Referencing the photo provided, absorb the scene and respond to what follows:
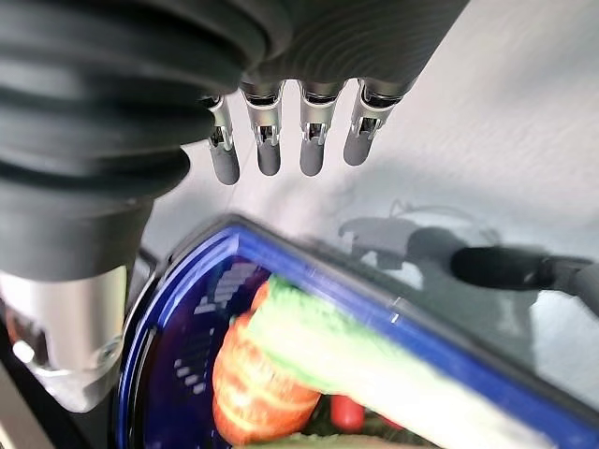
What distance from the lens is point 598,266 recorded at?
0.356 m

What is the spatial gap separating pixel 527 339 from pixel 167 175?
681mm

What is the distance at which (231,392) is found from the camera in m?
0.325

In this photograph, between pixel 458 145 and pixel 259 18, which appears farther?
pixel 458 145

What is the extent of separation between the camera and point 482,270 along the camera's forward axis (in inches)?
21.02

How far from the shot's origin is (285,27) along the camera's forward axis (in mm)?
61

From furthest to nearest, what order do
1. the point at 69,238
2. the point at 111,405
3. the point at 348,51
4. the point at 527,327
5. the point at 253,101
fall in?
the point at 527,327 > the point at 111,405 > the point at 253,101 > the point at 348,51 > the point at 69,238

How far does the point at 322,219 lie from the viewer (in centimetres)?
67.2

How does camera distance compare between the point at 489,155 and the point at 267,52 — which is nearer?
the point at 267,52

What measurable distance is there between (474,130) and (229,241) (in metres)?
0.557

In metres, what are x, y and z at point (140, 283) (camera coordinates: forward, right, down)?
(0.364, -0.176, 0.057)

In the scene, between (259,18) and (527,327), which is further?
(527,327)

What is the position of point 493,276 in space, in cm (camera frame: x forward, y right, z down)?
(51.8, 36.4, 6.8)

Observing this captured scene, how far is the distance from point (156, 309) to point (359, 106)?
27.7 centimetres

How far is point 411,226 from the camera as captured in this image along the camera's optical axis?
24.03 inches

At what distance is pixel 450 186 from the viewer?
1.946 ft

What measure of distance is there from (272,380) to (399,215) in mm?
444

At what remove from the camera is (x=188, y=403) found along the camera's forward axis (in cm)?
37.8

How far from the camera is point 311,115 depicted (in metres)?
0.153

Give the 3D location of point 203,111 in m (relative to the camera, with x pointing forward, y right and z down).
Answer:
(0.061, -0.016, -0.026)

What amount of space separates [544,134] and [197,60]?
0.717 m

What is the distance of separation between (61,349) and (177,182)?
0.041 metres

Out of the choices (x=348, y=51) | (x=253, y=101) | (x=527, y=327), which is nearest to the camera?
(x=348, y=51)
